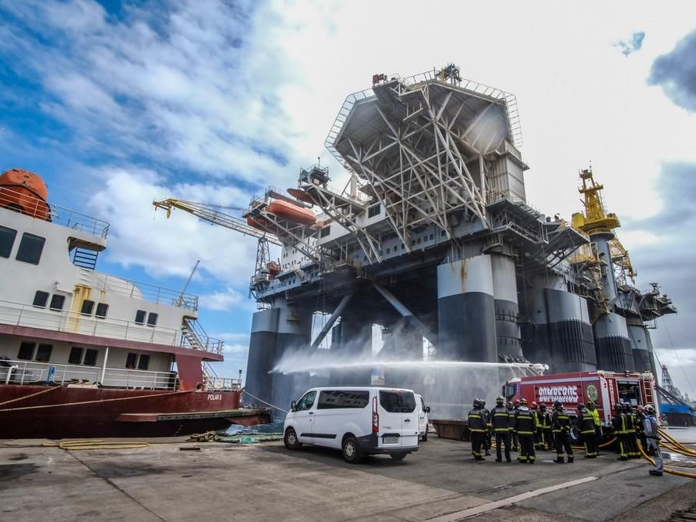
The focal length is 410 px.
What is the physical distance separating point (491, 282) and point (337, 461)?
2166 centimetres

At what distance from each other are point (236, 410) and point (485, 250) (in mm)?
20468

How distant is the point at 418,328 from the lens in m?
35.2

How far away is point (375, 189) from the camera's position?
34.2 m

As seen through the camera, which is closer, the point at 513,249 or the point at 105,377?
the point at 105,377

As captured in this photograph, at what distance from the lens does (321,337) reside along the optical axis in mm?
42706

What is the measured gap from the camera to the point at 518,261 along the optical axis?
34.1 meters

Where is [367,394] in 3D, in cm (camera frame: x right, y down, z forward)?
(49, 332, 1015)

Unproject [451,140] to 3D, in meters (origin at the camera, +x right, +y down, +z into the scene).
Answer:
(7.50, -8.77, 29.64)

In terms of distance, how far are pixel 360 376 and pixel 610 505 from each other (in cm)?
3814

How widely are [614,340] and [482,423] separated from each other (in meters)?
39.8

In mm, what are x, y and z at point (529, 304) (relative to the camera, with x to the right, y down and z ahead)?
(16856, 3980, 38038)

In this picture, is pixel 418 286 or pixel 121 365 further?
pixel 418 286

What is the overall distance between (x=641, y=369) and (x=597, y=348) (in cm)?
1391

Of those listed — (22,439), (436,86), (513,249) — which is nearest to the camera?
(22,439)

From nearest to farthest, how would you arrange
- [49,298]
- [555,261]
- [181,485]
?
1. [181,485]
2. [49,298]
3. [555,261]

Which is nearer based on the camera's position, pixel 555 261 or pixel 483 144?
pixel 483 144

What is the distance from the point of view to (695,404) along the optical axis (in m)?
78.9

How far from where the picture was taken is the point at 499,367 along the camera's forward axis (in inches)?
1053

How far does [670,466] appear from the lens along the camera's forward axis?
10.8m

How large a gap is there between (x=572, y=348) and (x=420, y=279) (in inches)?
551

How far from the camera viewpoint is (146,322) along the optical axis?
57.1ft

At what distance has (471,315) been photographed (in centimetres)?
2793
